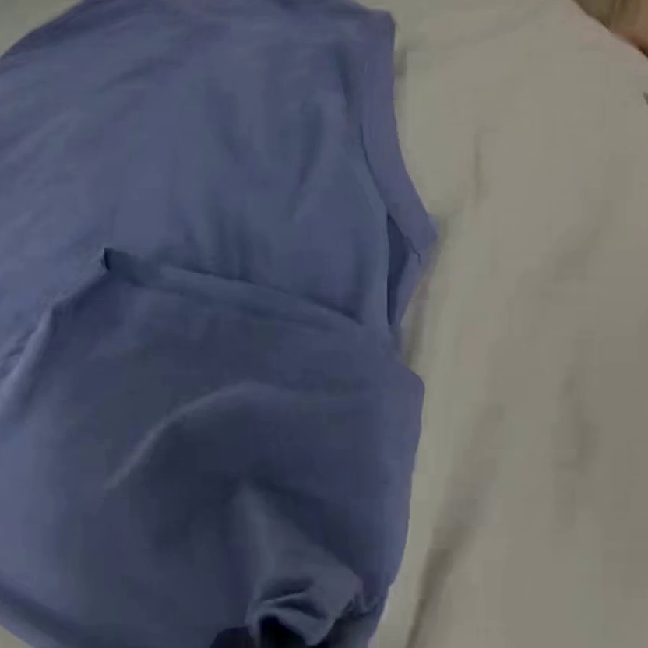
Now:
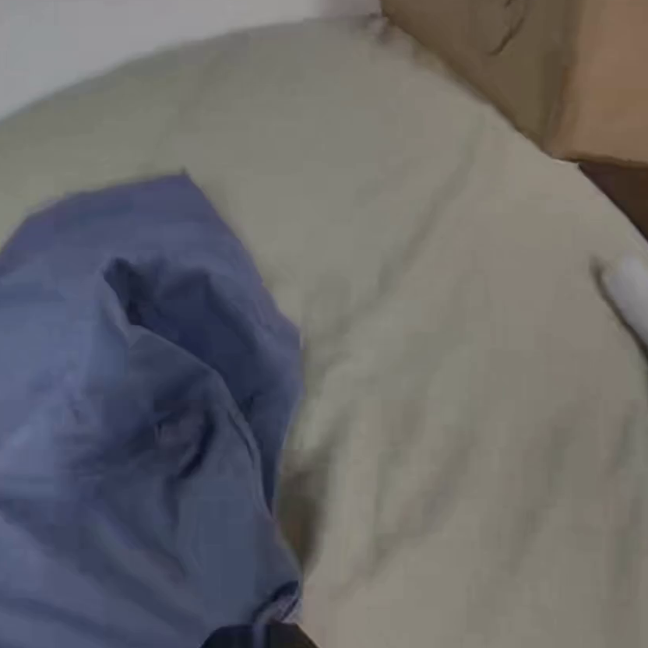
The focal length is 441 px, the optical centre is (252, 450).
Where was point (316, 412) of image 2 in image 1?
[416, 100]
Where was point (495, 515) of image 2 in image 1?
[574, 194]
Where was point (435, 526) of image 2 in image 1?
[525, 185]
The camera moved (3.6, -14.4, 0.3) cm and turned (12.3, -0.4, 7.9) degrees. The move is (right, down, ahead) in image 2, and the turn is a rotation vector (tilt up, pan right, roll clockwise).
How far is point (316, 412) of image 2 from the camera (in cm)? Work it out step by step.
Same point in image 1: (416, 100)
Lens distortion: too large to triangulate
Estimated depth ≈ 22.1 cm
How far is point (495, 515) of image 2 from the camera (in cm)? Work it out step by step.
Same point in image 1: (574, 194)
Lens distortion: too large to triangulate
Estimated depth ≈ 18.2 cm
